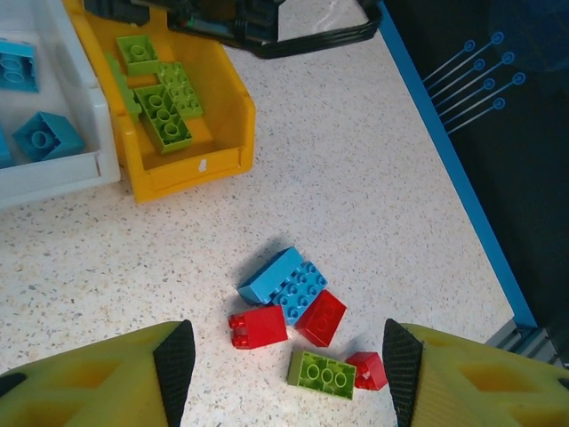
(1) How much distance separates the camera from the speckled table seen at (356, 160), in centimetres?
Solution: 48 centimetres
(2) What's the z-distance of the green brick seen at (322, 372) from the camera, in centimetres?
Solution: 33 centimetres
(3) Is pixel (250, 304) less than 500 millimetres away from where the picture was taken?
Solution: yes
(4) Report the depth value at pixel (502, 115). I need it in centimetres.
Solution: 55 centimetres
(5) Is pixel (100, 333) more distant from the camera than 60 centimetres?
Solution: no
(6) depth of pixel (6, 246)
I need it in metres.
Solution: 0.26 metres
